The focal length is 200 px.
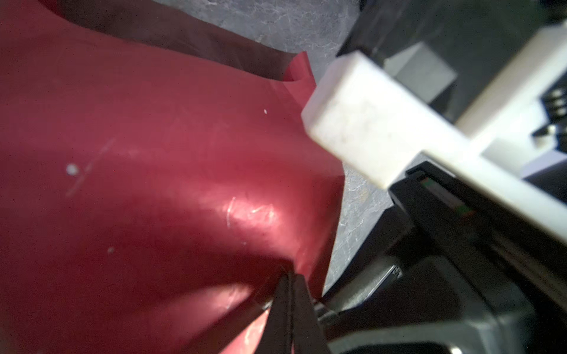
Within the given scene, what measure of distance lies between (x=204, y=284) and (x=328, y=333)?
2.34 inches

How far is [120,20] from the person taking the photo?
0.321 feet

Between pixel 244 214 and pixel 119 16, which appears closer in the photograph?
pixel 244 214

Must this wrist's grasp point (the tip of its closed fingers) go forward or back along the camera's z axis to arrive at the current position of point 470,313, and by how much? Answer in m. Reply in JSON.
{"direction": "back", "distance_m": 0.036}

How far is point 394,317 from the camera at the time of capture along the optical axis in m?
0.072

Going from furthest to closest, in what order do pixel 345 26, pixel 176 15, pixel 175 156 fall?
pixel 345 26, pixel 176 15, pixel 175 156

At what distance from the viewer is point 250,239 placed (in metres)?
0.080

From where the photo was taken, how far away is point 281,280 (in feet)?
0.285

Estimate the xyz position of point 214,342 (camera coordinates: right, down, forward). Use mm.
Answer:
(-29, 62, 79)

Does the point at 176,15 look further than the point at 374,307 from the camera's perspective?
Yes

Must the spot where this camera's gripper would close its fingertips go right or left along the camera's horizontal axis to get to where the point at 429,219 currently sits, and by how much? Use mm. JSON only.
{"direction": "right", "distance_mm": 61}

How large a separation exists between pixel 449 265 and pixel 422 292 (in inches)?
0.51

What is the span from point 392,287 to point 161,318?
84 millimetres

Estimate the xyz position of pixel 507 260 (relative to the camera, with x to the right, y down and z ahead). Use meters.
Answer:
(0.072, 0.026, 0.065)

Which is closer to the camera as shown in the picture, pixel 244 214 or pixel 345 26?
pixel 244 214

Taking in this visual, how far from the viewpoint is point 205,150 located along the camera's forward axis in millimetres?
66

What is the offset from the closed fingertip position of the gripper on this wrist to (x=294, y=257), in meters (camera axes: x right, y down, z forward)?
(0.004, -0.014, 0.001)

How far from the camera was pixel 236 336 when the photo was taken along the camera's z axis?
85 millimetres

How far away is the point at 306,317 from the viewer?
67 mm

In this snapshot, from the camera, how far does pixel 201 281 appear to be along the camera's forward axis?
73 mm

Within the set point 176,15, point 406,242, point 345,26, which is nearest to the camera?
point 406,242

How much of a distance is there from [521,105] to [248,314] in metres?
0.106

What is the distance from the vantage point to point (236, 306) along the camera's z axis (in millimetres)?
82

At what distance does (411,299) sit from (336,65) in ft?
0.252

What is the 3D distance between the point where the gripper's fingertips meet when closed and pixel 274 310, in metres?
0.025

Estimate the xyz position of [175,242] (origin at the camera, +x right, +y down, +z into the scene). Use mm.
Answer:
(-36, 21, 65)

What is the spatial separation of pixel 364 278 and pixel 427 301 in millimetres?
31
